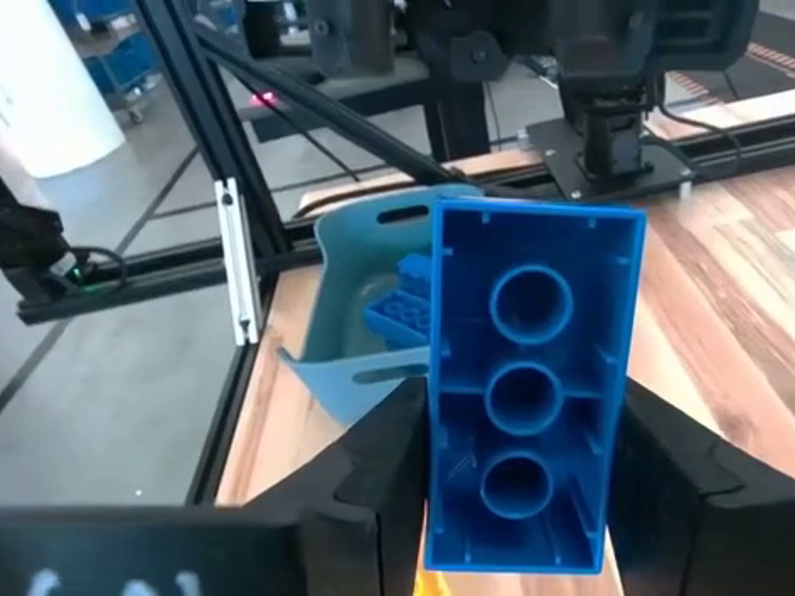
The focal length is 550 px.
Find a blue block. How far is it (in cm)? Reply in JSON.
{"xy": [536, 261], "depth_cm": 8.8}
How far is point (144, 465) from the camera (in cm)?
153.9
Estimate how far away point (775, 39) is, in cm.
330.6
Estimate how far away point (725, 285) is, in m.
0.420
